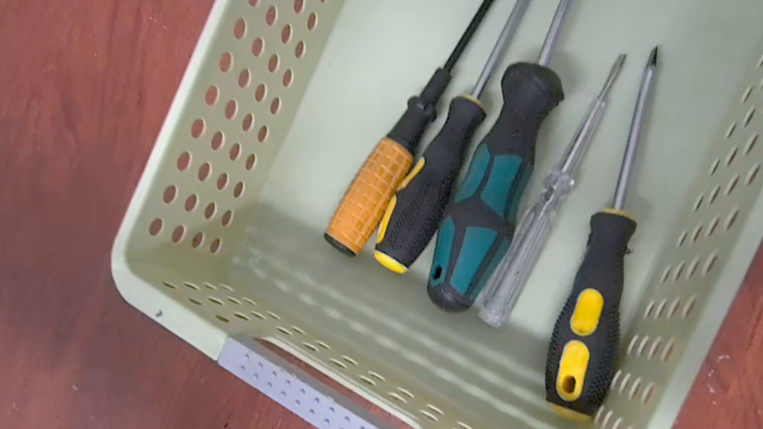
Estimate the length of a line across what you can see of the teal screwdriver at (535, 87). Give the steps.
Real size: about 2.8 cm
Endpoints: (502, 75), (563, 97)
Size in the image = sqrt((563 - 502)^2 + (97 - 75)^2) = 65 px
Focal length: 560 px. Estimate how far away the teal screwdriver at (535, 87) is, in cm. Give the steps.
Distance = focal length * real size / size in the image = 560 * 2.8 / 65 = 24.1 cm
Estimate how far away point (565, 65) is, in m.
0.264
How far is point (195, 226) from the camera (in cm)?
27.0
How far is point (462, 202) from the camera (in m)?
0.248
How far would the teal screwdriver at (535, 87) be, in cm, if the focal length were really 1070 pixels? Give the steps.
Distance = focal length * real size / size in the image = 1070 * 2.8 / 65 = 46.1 cm
